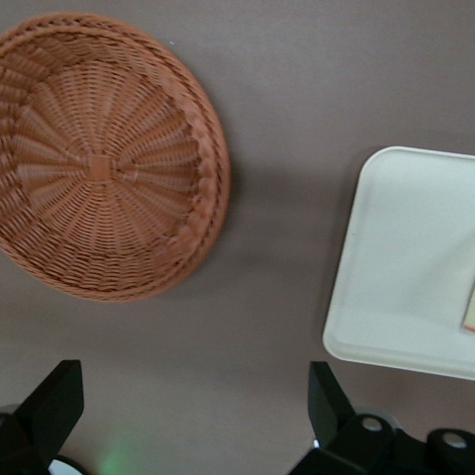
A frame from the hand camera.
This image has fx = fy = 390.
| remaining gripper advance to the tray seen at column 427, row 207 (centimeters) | 26.2 |
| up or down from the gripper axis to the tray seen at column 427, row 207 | up |
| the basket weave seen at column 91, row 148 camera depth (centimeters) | 42.2 |
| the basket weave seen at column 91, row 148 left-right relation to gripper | left |
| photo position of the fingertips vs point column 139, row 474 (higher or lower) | higher |
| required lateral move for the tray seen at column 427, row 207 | right |
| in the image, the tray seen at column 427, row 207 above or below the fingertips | above |
